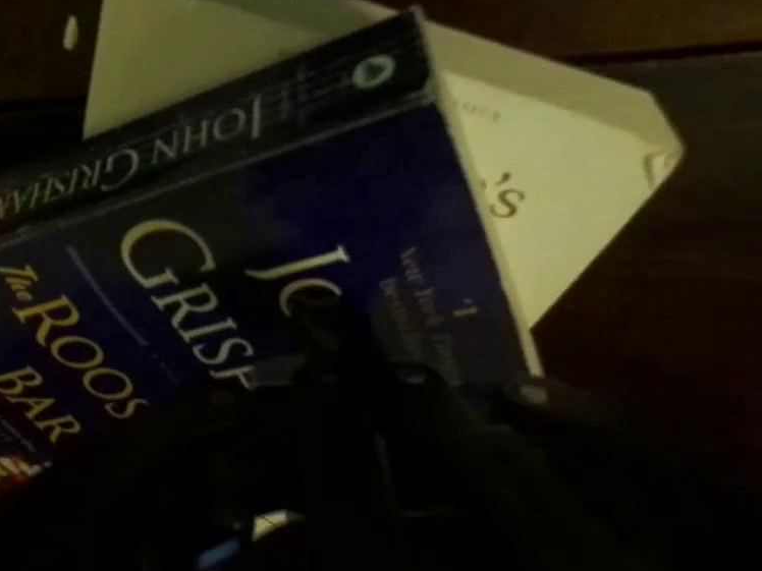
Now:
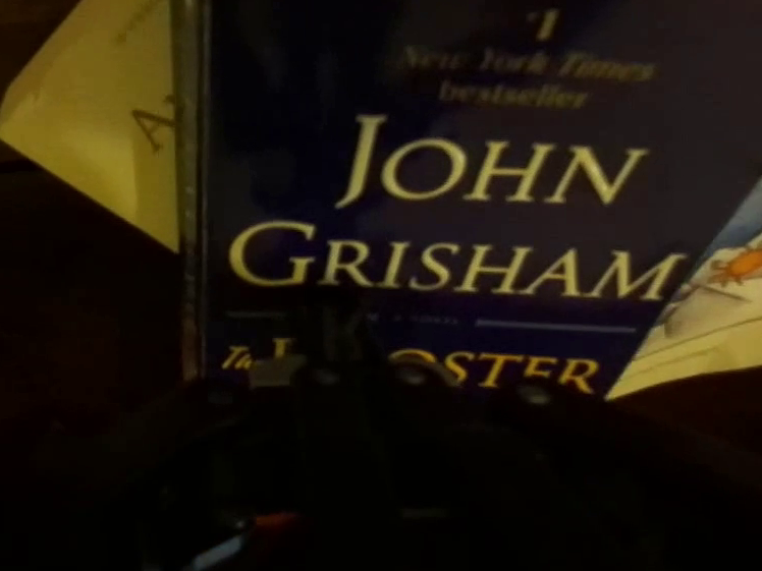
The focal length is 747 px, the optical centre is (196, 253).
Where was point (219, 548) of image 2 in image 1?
on the gripper
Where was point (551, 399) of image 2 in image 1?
on the gripper
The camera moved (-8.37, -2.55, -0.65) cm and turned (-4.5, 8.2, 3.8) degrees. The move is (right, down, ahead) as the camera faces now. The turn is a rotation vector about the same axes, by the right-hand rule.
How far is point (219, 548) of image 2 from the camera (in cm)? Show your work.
Match in image 1: it moves with the camera, so can't triangulate
Depth by eye: about 11.8 cm
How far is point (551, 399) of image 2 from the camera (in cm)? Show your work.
Match in image 1: it moves with the camera, so can't triangulate
Depth by eye: about 11.8 cm
